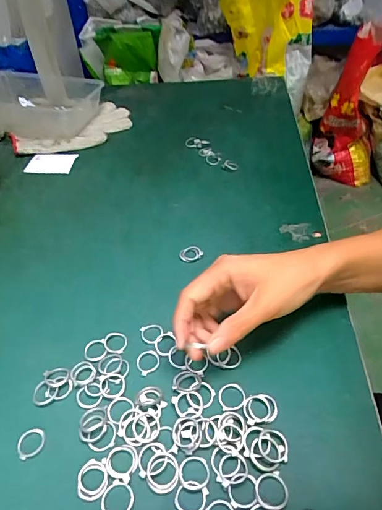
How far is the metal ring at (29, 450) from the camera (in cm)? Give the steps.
Edge pixels: (30, 428), (30, 458)
True size ≈ 2.3 cm
Apparent size = 458 - 428 = 30 px
Focal length ≈ 380 px
Depth = focal length × true size / apparent size = 380 × 2.3 / 30 = 29.1 cm
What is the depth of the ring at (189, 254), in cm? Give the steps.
Edge pixels: (179, 254), (203, 254)
True size ≈ 2.7 cm
Apparent size = 203 - 179 = 24 px
Depth = focal length × true size / apparent size = 380 × 2.7 / 24 = 42.8 cm
